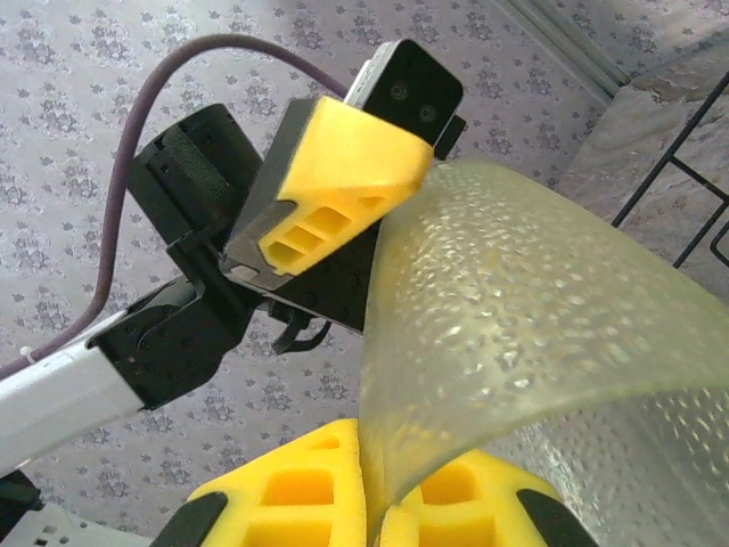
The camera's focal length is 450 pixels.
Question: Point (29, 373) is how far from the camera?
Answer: Approximately 10.7 inches.

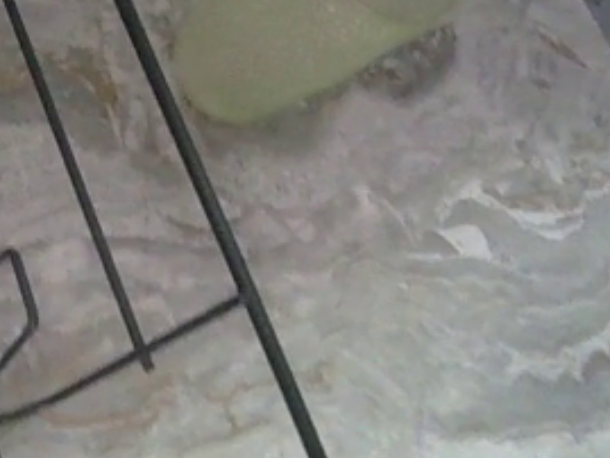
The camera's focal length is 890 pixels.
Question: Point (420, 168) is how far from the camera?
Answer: Approximately 19.4 inches.

